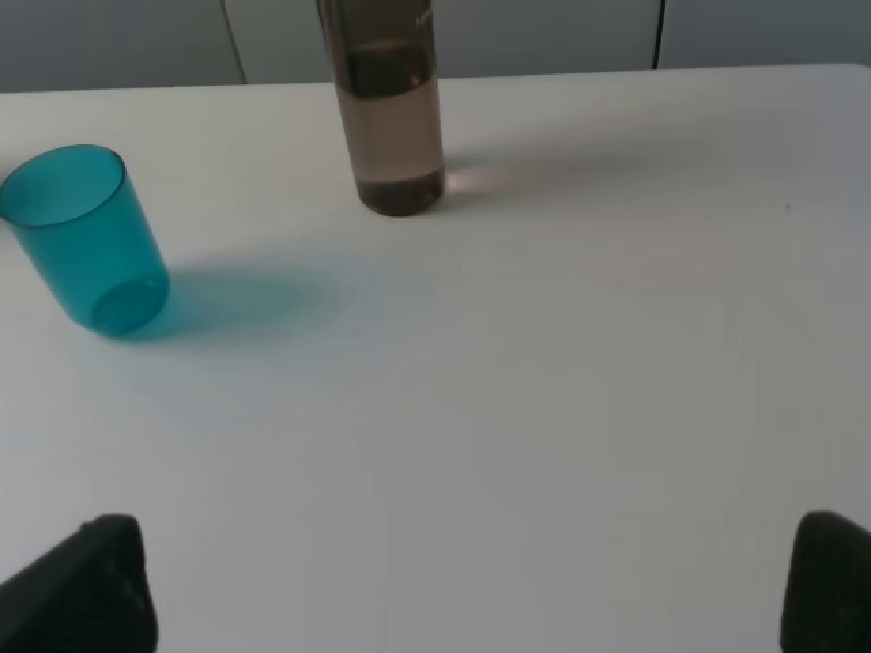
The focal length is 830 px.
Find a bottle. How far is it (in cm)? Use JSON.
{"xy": [379, 40], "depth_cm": 47.0}
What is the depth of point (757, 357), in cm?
46.8
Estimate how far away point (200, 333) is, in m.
0.502
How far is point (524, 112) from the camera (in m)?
0.629
